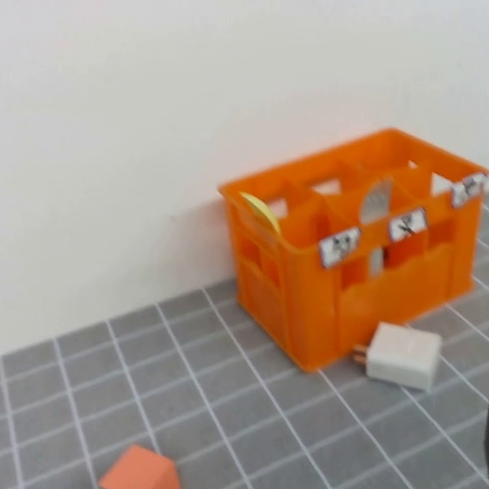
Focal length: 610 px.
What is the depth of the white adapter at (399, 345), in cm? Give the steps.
True span ≈ 4.9 cm
Opposite edges: (390, 382), (404, 326)
Span in the image = sqrt((404 - 390)^2 + (382 - 326)^2) = 58 px
Distance = focal length * true span / span in the image = 610 * 4.9 / 58 = 51.5 cm
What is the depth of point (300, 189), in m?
0.56
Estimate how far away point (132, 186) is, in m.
0.56
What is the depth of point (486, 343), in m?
0.55
